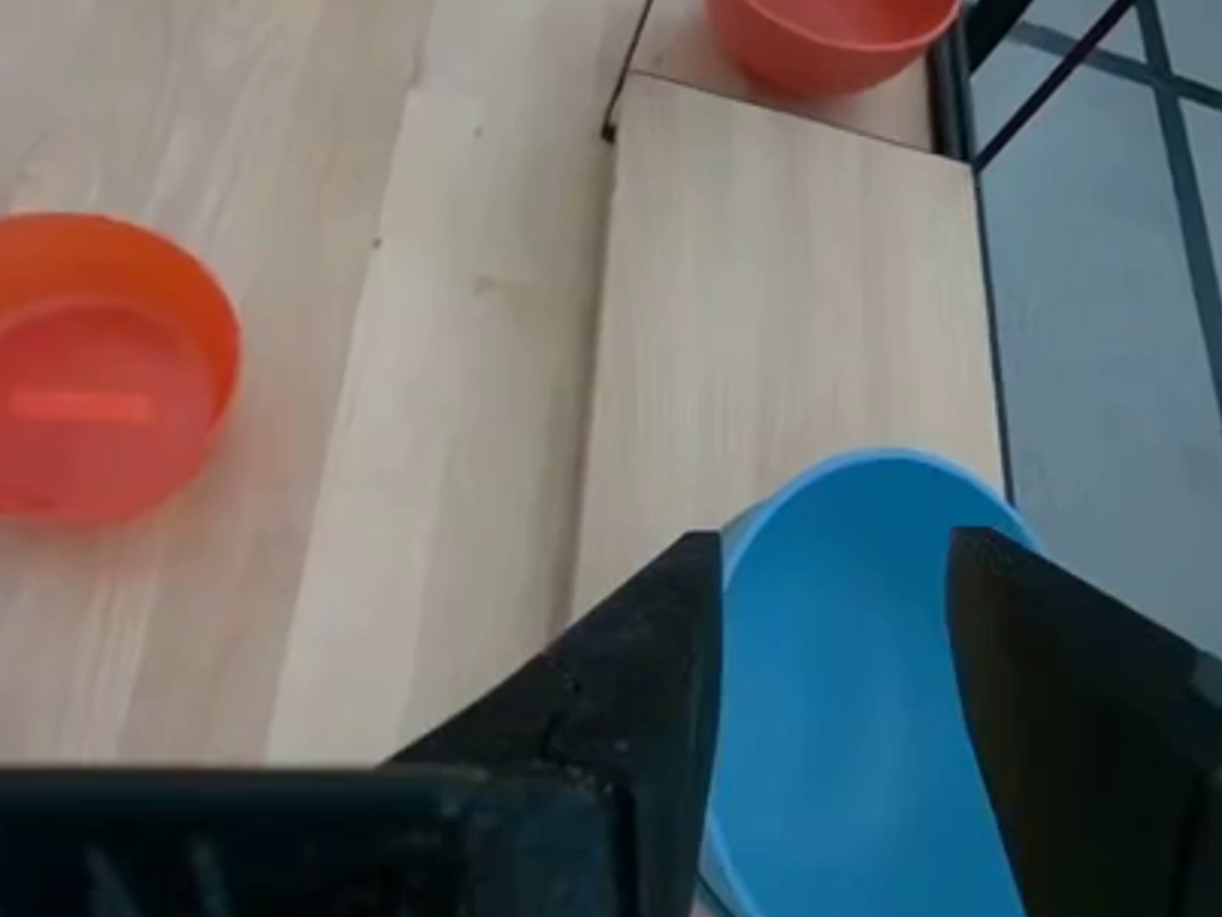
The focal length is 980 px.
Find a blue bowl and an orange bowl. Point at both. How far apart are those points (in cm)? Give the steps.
Blue bowl: at (848, 818), depth ≈ 32.9 cm
Orange bowl: at (43, 343), depth ≈ 37.9 cm
Gap across the image ≈ 35.0 cm
Depth gap = 37.9 - 32.9 = 5.0 cm
Straight-line distance = √(gap across the image² + depth gap²) = √(35.0² + 5.0²) = 35.4 cm
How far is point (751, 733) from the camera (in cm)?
33.4
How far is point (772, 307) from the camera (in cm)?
45.6
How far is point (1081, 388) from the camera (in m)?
1.71
